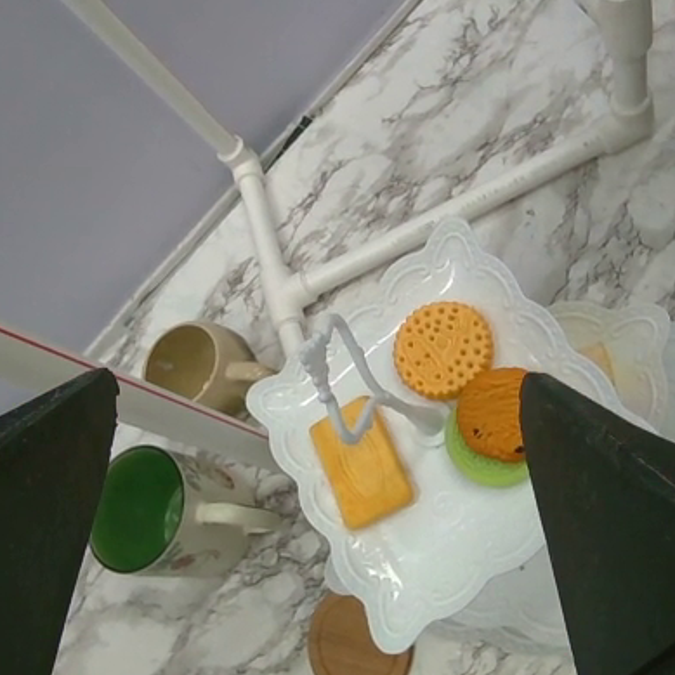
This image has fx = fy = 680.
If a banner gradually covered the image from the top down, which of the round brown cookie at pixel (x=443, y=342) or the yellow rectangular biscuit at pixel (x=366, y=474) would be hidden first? the round brown cookie
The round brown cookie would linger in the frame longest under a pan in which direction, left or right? right
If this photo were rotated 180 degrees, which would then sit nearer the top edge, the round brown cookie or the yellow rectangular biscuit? the yellow rectangular biscuit
